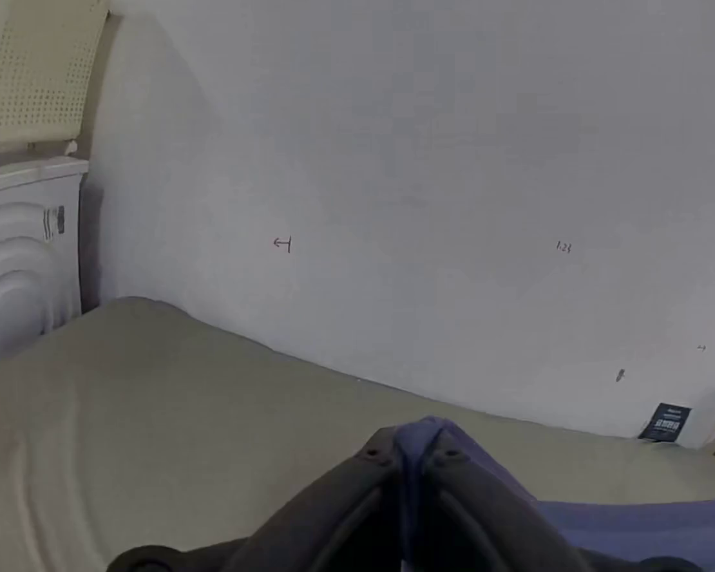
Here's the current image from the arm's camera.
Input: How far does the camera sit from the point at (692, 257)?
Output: It's about 27.1 inches away.
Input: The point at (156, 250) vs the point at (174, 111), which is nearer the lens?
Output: The point at (174, 111) is closest.
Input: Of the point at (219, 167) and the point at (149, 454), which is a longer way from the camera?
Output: Probably the point at (219, 167).
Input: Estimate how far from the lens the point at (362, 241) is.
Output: Maybe 32.6 inches.
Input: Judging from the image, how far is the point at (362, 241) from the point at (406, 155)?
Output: They're about 8.5 inches apart.
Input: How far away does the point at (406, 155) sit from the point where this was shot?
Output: It's 29.6 inches away.
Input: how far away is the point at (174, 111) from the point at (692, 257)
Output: approx 55.9 inches
